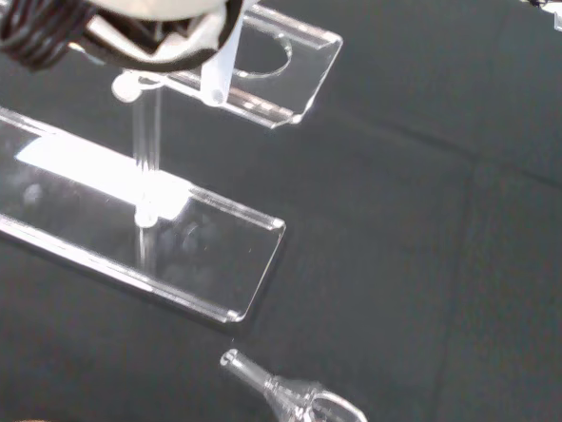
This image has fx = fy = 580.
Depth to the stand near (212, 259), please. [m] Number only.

0.434

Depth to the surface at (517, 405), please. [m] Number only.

0.412

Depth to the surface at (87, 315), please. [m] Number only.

0.389

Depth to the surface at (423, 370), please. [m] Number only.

0.414

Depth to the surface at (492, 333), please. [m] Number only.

0.445

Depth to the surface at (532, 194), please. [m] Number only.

0.550

